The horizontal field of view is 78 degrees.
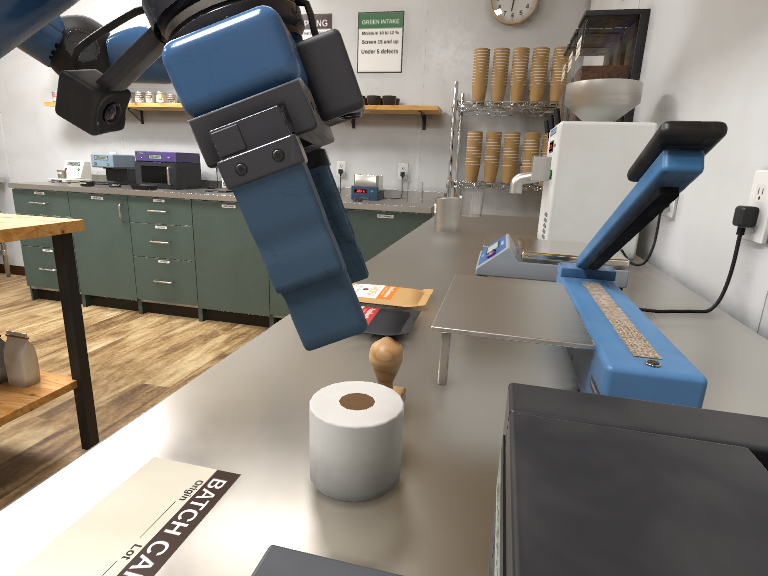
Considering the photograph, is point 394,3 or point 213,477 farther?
point 394,3

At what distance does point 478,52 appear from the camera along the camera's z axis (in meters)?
2.679

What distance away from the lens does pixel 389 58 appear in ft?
10.379

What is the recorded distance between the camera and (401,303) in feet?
2.552

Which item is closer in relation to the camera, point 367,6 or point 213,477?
point 213,477

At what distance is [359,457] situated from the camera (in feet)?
1.050

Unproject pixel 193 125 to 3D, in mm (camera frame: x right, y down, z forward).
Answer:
(-76, -65, 187)

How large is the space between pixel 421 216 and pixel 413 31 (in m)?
1.308

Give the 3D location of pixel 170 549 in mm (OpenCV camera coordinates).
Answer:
(-129, 158, 284)

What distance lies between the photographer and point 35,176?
409.9 centimetres

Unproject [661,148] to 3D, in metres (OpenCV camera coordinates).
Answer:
(0.232, -0.116, 0.392)

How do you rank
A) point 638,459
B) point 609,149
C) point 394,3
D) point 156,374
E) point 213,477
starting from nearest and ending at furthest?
point 638,459
point 213,477
point 609,149
point 156,374
point 394,3

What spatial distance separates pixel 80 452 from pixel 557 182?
6.494 feet

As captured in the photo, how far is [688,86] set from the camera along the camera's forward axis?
1.132 m

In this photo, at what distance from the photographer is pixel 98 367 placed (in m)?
2.569

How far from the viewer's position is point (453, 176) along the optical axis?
3.253 m

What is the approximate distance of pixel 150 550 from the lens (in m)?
0.283

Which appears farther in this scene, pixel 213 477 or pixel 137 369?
pixel 137 369

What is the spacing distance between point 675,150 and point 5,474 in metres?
2.212

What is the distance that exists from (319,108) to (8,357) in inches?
78.62

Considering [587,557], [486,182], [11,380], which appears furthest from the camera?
[486,182]

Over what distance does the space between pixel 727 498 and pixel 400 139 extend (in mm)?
3317

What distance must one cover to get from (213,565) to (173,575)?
21 millimetres
